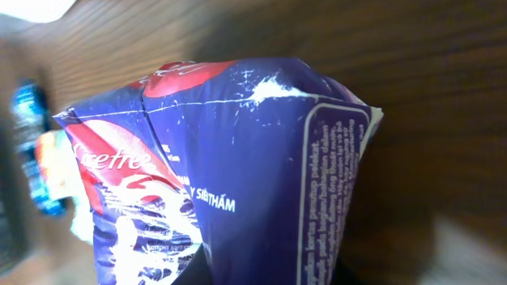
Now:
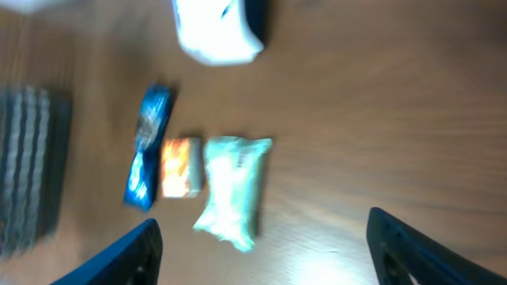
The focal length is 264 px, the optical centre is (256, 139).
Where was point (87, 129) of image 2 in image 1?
[13, 147]
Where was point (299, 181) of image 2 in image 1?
hidden
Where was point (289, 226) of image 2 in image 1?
hidden
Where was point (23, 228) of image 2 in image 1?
out of view
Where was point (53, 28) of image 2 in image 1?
out of view
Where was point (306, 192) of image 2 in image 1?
hidden
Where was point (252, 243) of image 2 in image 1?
hidden
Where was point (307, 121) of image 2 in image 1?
[128, 73]
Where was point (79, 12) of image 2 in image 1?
out of view
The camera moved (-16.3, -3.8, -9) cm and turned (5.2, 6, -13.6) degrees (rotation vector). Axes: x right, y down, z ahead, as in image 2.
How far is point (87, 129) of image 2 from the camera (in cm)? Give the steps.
In image 1: (13, 147)
Lens distortion: small
With the camera's turn undone = (13, 147) rotated by (-5.2, -6, 13.6) degrees = (-40, 106)
Disparity in x = -40 − 87 = -127 px
Pixels from centre = -40 − 256 = -296 px
Depth = (focal length × move right − pixels from centre × move ahead) / disparity = (264 × (-16.3) − (-296) × (-9)) / (-127) = (-4303.2 − 2664) / (-127) = -6967.2 / (-127) = 54.9 cm
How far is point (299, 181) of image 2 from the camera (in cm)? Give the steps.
In image 1: hidden, so can't triangulate
Depth by eye ≈ 28.9 cm
